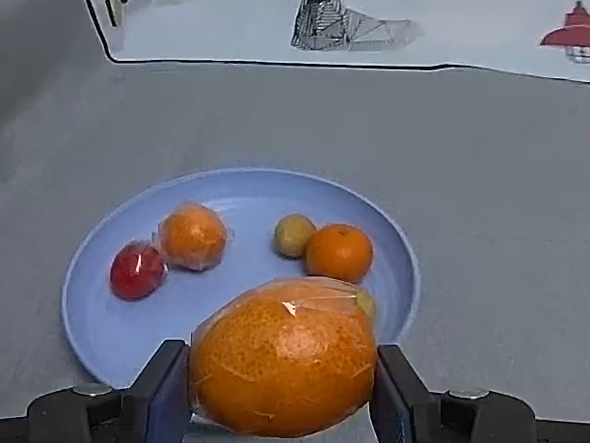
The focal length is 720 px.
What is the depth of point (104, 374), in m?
0.362
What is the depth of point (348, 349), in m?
0.131
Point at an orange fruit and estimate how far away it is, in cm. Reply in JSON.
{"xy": [286, 360], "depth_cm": 12.8}
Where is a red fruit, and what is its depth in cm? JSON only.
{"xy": [136, 273], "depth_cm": 41.3}
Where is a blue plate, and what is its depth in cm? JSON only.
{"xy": [115, 338], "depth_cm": 39.8}
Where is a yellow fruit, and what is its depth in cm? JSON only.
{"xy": [297, 229], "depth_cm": 43.8}
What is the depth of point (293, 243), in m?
0.436
